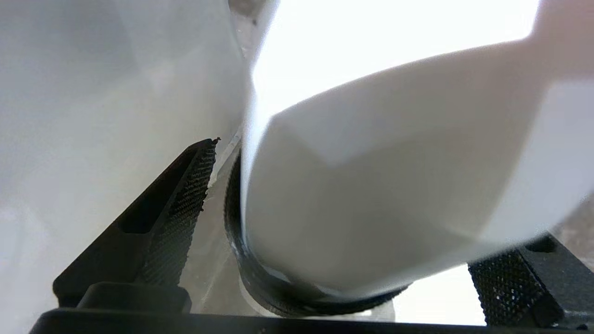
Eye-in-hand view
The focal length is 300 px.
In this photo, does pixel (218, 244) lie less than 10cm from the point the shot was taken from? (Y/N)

N

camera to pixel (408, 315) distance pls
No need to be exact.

25cm

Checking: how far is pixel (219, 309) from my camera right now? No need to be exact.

24cm

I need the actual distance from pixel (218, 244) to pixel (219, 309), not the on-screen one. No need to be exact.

5cm

